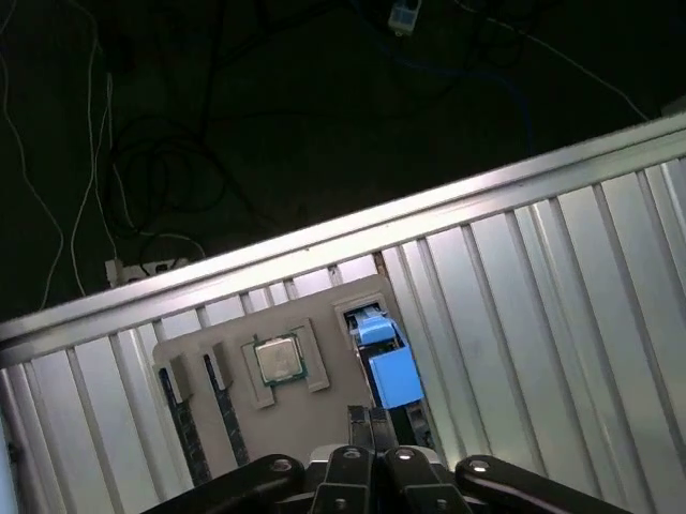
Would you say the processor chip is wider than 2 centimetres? Yes.
